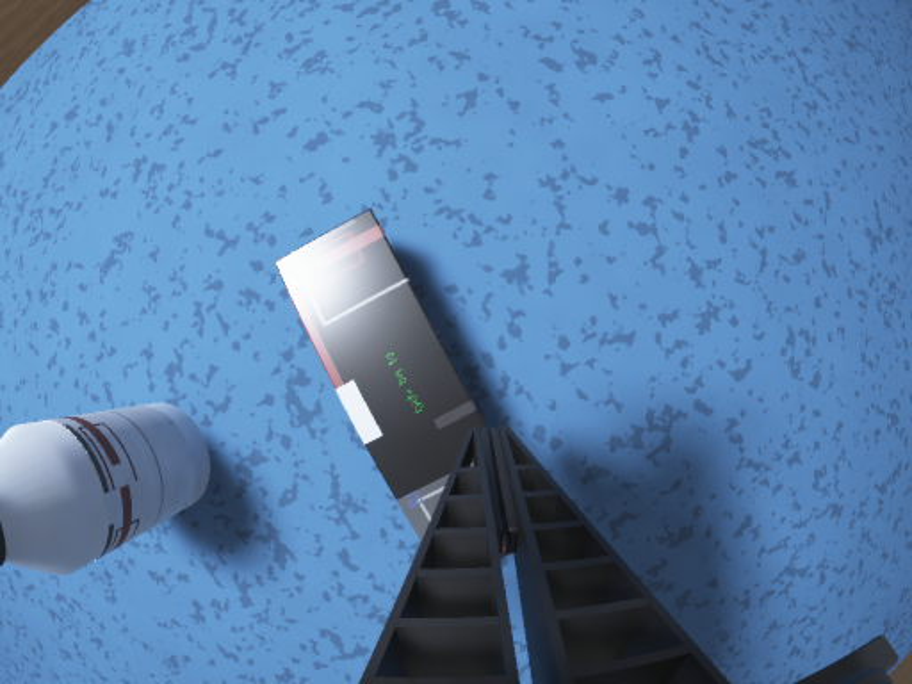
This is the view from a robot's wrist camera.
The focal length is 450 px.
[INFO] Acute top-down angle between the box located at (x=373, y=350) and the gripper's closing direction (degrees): 63
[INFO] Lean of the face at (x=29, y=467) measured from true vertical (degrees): 30
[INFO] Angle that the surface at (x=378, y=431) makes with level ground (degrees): 0
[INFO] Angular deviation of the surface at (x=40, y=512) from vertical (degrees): 30
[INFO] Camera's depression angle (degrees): 88
